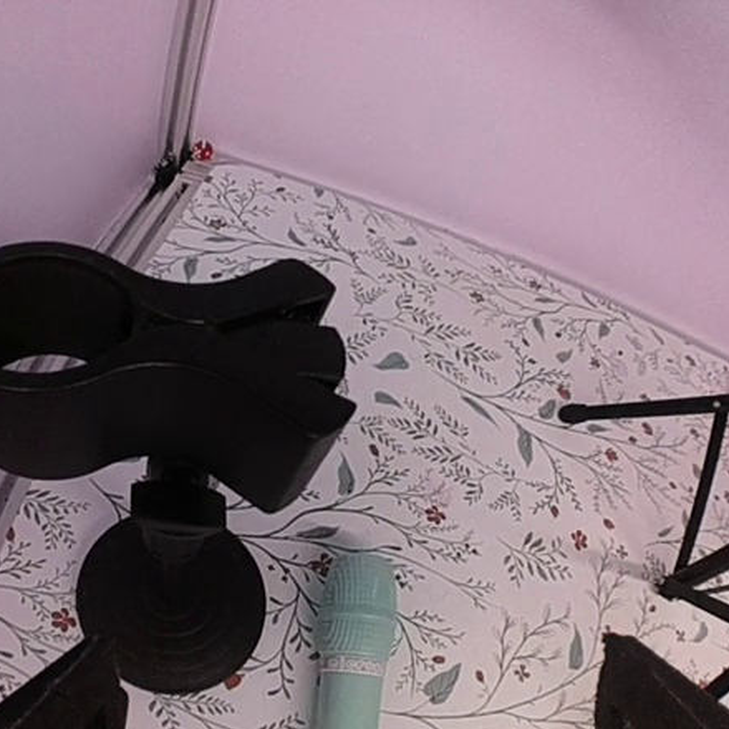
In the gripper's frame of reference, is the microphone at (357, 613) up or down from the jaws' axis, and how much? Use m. Down: 0.15m.
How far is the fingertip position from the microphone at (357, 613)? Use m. Around 0.21m.
